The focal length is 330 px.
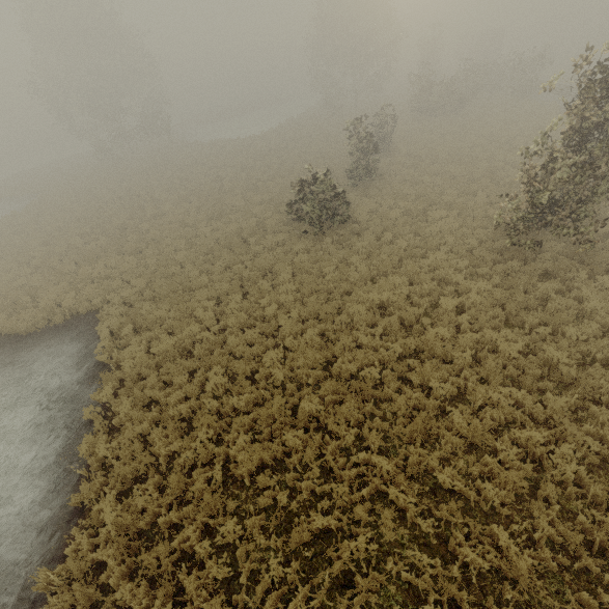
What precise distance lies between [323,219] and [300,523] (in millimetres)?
14916

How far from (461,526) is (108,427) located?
9.14m

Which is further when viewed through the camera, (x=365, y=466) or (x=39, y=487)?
(x=39, y=487)

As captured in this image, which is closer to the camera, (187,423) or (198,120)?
(187,423)

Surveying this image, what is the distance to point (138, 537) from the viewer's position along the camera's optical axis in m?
6.91

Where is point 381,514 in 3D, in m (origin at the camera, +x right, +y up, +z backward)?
(1.49, -4.08, -6.42)

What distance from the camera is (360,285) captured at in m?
12.8

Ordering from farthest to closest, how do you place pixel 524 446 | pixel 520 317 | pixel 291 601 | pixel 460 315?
1. pixel 460 315
2. pixel 520 317
3. pixel 524 446
4. pixel 291 601

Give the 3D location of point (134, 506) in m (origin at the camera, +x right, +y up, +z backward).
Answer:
(-3.70, -4.39, -7.07)

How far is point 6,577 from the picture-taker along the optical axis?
6787 millimetres

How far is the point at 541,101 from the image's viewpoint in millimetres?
30908

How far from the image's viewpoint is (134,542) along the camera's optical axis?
6686mm

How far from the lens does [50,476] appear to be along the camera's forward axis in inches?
334

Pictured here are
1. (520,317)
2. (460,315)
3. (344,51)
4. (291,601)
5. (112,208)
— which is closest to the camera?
(291,601)

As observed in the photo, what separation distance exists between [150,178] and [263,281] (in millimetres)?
24399

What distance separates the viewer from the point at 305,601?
5710 mm

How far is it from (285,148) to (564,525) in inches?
1360

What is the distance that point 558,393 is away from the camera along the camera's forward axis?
8.14 meters

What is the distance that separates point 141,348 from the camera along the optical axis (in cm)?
1166

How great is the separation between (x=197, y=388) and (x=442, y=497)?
21.9ft

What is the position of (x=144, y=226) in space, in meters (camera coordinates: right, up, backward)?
(-10.19, 4.94, -21.02)
